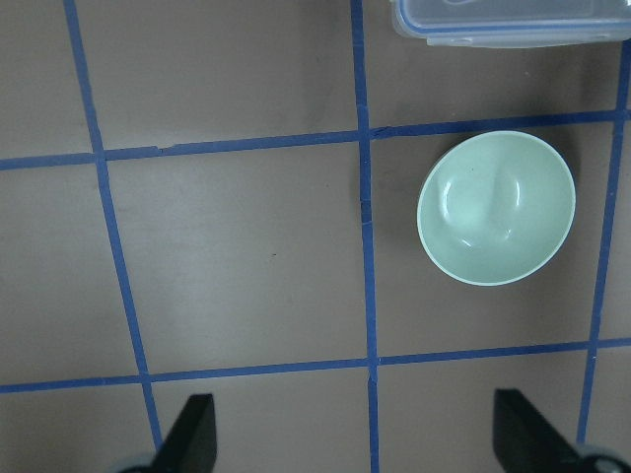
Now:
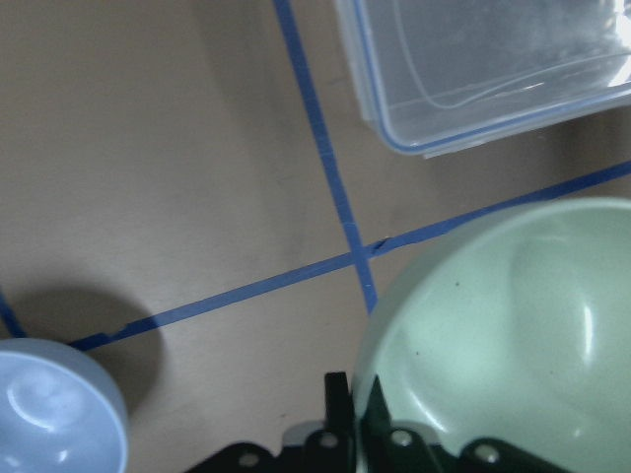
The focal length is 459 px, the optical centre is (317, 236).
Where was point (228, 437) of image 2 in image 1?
[229, 261]
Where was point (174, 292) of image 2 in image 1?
[217, 127]
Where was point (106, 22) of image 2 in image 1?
out of view
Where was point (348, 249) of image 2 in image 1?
[356, 128]
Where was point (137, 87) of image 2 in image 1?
out of view
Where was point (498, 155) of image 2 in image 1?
[489, 80]
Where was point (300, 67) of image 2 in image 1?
out of view
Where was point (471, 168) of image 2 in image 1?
[466, 86]
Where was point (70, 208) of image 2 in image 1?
[159, 40]
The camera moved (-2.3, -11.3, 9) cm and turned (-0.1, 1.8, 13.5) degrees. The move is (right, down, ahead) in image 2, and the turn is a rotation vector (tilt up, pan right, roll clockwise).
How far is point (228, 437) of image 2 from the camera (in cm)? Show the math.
In image 1: (229, 261)
Lens distortion: small
Without the rotation = (229, 261) rotated by (0.1, -1.8, -13.5) degrees = (222, 282)
Disparity in y = 282 − 437 = -155 px
Pixels from centre = 282 − 236 = 46 px
Depth = (focal length × move down − pixels from centre × move ahead) ÷ disparity = (459 × (-11.3) − 46 × 9) ÷ (-155) = (-5186.7 − 414) ÷ (-155) = -5600.7 ÷ (-155) = 36.1 cm
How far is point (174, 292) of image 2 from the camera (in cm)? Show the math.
In image 1: (217, 127)
Lens distortion: small
Without the rotation = (217, 127) rotated by (0.1, -1.8, -13.5) degrees = (179, 154)
Disparity in y = 154 − 292 = -138 px
Pixels from centre = 154 − 236 = -82 px
Depth = (focal length × move down − pixels from centre × move ahead) ÷ disparity = (459 × (-11.3) − (-82) × 9) ÷ (-138) = (-5186.7 − (-738)) ÷ (-138) = -4448.7 ÷ (-138) = 32.2 cm
